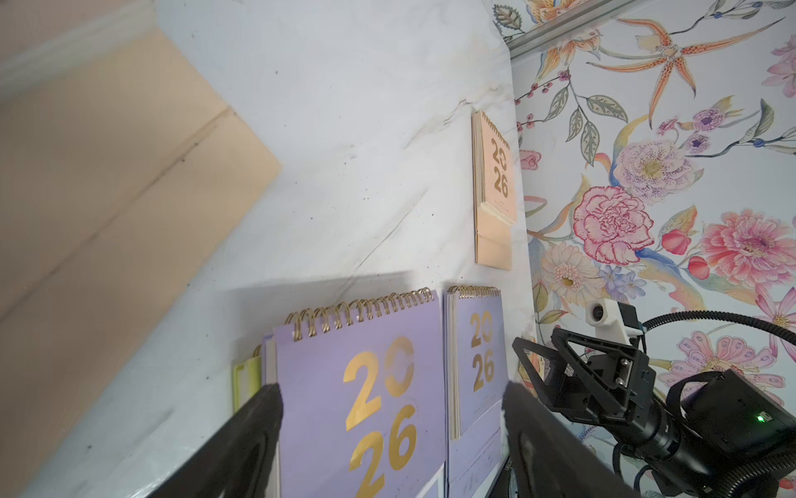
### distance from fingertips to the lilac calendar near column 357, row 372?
approximately 7.0 cm

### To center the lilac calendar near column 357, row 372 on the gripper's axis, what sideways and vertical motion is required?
left by 2.1 cm / down by 4.5 cm

